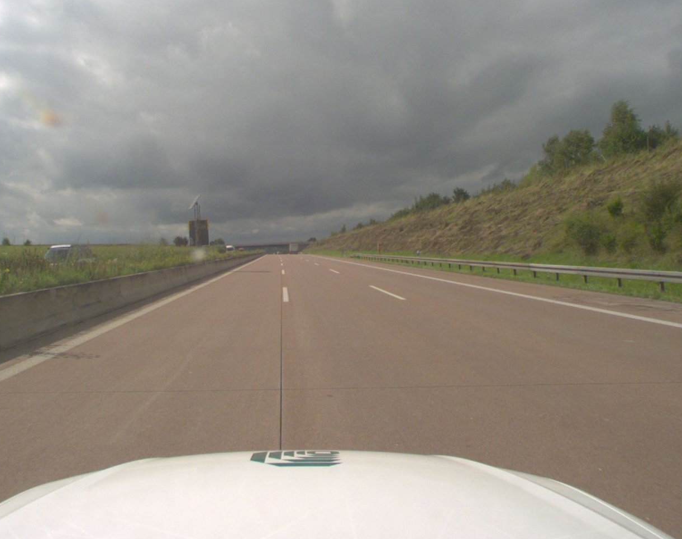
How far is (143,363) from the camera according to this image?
704 centimetres

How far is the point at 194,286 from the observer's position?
22.0 meters

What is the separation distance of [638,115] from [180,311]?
166 feet

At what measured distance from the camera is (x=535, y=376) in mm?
6538

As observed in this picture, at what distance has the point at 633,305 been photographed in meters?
14.1

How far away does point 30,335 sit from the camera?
9098mm

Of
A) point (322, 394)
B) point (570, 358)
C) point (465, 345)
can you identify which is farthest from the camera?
point (465, 345)

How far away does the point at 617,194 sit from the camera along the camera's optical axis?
34.6m

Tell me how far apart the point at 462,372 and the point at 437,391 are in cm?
97

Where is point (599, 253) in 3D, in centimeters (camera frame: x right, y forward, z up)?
(1210, 2732, 82)

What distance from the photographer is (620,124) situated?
52.0 metres

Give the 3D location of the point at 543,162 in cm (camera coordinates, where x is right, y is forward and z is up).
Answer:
(2205, 6260, 1193)

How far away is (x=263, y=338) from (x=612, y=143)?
1875 inches

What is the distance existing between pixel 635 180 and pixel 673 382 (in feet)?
106

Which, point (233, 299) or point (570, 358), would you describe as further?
point (233, 299)

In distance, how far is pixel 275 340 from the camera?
889cm

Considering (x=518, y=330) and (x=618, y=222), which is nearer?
(x=518, y=330)

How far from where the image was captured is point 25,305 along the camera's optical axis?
30.6ft

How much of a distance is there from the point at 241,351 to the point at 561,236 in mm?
29982

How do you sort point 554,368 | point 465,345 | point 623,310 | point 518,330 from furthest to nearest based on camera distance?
1. point 623,310
2. point 518,330
3. point 465,345
4. point 554,368

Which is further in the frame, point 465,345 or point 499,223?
point 499,223

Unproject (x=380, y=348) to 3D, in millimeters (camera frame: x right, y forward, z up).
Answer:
(536, 8296, -1156)

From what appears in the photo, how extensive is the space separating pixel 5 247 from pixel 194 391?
7.18 metres
